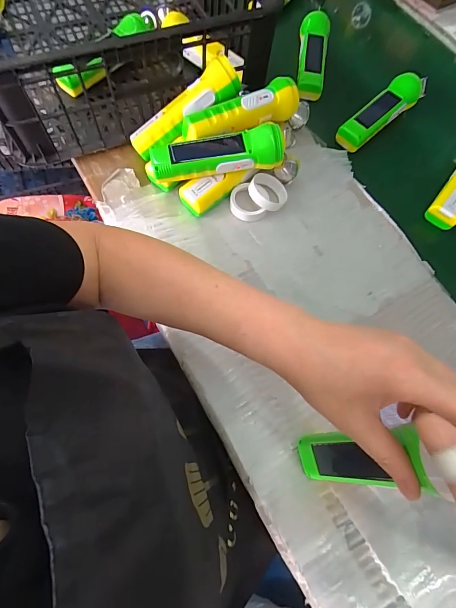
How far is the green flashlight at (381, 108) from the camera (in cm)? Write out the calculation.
Opposite edges: (343, 149), (425, 77)
Actual span ≈ 15.9 cm
Span in the image = √((425 - 343)² + (149 - 77)²) = 109 px
Focal length ≈ 340 px
Depth = focal length × actual span / span in the image = 340 × 15.9 / 109 = 49.6 cm
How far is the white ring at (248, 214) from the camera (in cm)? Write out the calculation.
Opposite edges: (234, 187), (254, 221)
Actual span ≈ 5.3 cm
Span in the image = √((254 - 234)² + (221 - 187)²) = 39 px
Depth = focal length × actual span / span in the image = 340 × 5.3 / 39 = 46.2 cm
